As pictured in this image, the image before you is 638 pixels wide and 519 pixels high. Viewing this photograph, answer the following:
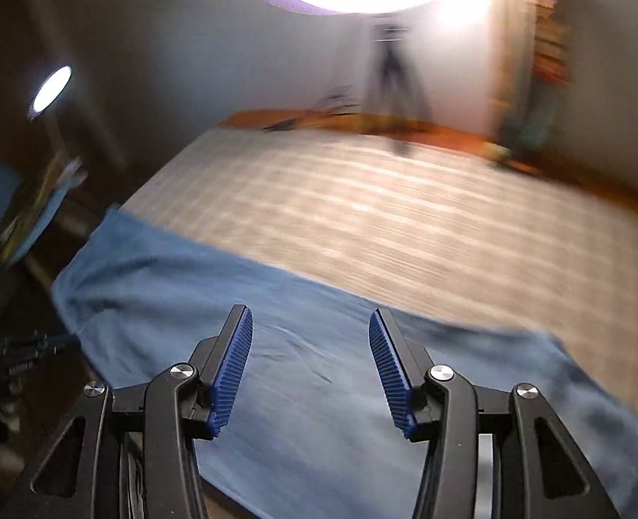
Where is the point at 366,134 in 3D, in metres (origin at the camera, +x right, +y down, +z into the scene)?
(0.085, -0.217, 0.498)

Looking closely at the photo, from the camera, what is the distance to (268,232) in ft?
1.29

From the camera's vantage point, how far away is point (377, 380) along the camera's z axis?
249mm

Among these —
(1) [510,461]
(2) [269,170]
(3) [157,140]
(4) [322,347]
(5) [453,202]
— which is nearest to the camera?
(1) [510,461]

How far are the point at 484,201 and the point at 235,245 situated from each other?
1.094 feet

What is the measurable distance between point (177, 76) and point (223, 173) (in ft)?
1.71

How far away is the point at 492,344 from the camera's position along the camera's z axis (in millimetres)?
247

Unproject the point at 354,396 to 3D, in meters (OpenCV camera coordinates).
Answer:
(0.032, 0.120, 0.247)

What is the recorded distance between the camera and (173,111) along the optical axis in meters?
0.89

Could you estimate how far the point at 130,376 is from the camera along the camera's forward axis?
0.955ft

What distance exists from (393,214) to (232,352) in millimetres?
316

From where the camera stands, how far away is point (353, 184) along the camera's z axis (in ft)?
1.38

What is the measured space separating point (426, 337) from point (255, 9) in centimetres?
62.5

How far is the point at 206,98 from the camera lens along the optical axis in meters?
0.74

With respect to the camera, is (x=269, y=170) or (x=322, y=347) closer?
(x=322, y=347)

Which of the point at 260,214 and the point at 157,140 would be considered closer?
the point at 260,214

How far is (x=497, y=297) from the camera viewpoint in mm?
273

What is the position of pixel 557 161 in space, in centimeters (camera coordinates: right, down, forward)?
(36.9, -14.1, 34.2)

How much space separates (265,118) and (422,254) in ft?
1.62

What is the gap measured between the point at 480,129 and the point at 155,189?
0.61 m

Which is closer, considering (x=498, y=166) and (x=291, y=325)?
(x=291, y=325)

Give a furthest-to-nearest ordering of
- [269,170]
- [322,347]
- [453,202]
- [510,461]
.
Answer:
[269,170] → [453,202] → [322,347] → [510,461]

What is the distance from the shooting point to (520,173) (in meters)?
0.37
